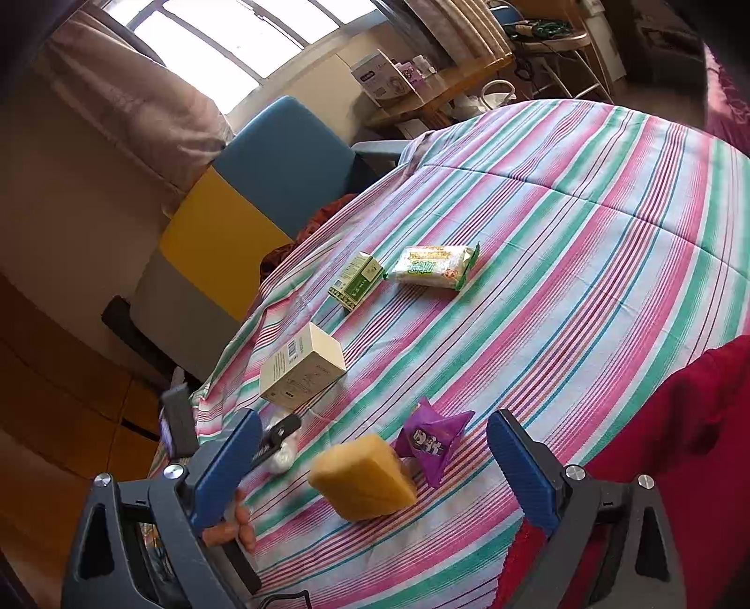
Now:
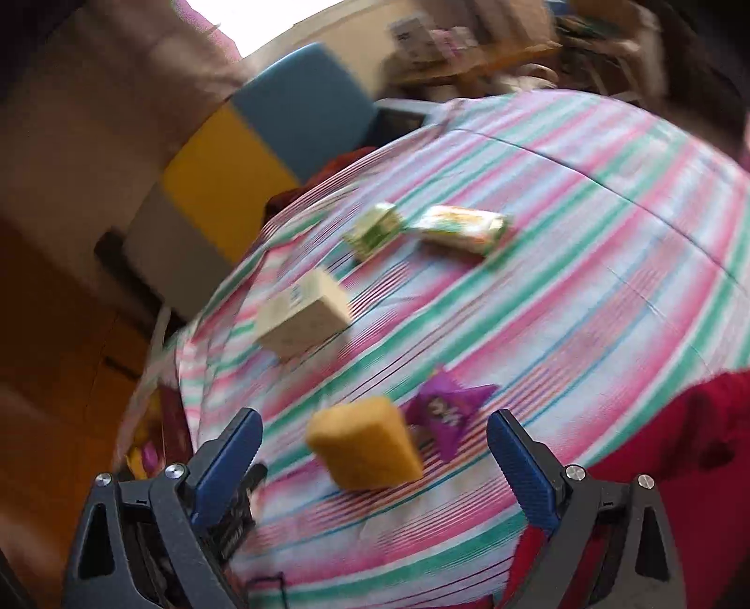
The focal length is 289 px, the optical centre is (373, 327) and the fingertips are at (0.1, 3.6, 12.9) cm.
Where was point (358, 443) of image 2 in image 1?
[354, 478]
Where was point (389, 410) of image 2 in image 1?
[379, 446]
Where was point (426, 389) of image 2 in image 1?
[410, 423]
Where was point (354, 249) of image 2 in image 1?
[341, 301]
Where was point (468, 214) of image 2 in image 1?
[439, 252]
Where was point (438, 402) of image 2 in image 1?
[419, 433]
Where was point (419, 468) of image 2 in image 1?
[414, 495]
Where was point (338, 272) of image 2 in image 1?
[330, 324]
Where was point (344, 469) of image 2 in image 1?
[347, 503]
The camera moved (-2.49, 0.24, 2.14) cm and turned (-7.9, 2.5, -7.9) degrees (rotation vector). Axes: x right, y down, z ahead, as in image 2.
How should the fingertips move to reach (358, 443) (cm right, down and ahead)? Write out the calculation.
In image 1: (354, 478)
Lens distortion: too large to triangulate
Depth by eye ≈ 16.6 cm
Right of the camera ≈ -0.9 cm
Down from the camera ≈ 7.0 cm
Offset = (right, down, depth) − fingertips = (-0.9, 7.0, 16.6) − (0.1, 3.6, 12.9) = (-1.0, 3.4, 3.7) cm
Between the fingers? no
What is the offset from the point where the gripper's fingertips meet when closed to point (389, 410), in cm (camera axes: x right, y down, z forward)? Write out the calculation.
In image 1: (379, 446)
Lens distortion: small
Without the rotation = (379, 446) rotated by (7.9, -2.5, 7.9) degrees = (353, 401)
Disparity in x = 353 − 389 = -36 px
Pixels from centre = 353 − 373 = -20 px
Depth = (focal length × move right − pixels from centre × move ahead) ÷ disparity = (289 × (-2.49) − (-20) × 2.14) ÷ (-36) = (-719.61 − (-42.8)) ÷ (-36) = -676.81 ÷ (-36) = 18.8 cm
Right of the camera = (x − centre x) × depth ÷ focal length = (389 − 373) × 18.8 ÷ 289 = 1.0 cm
Down from the camera = (y − centre y) × depth ÷ focal length = (410 − 327) × 18.8 ÷ 289 = 5.4 cm
Offset = (right, down, depth) − fingertips = (1.0, 5.4, 18.8) − (0.1, 3.6, 12.9) = (0.9, 1.8, 5.9) cm
Between the fingers? no
